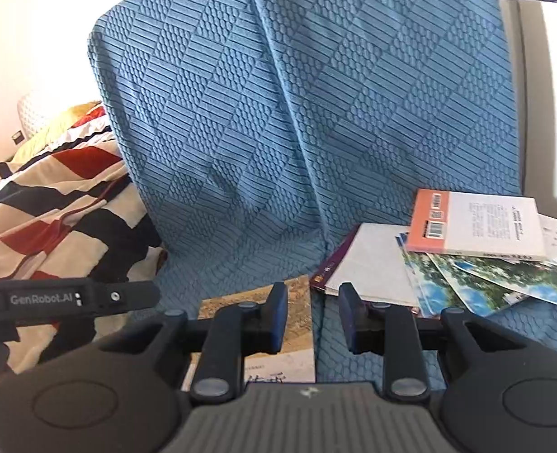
**Question:** Estimate the camera's range to the spot at pixel column 175, row 264.
[A] 30.6 centimeters [B] 65.2 centimeters
**Answer:** [B] 65.2 centimeters

**Question:** Estimate the camera's range to the spot at pixel column 353, row 425.
[A] 4.9 centimeters [B] 9.1 centimeters
**Answer:** [A] 4.9 centimeters

**Question:** Estimate the camera's range to the spot at pixel column 153, row 162.
[A] 28.3 centimeters [B] 13.7 centimeters [C] 121.9 centimeters [D] 58.8 centimeters
**Answer:** [D] 58.8 centimeters

**Question:** Estimate the camera's range to the spot at pixel column 319, row 153.
[A] 48.4 centimeters [B] 98.9 centimeters
**Answer:** [A] 48.4 centimeters

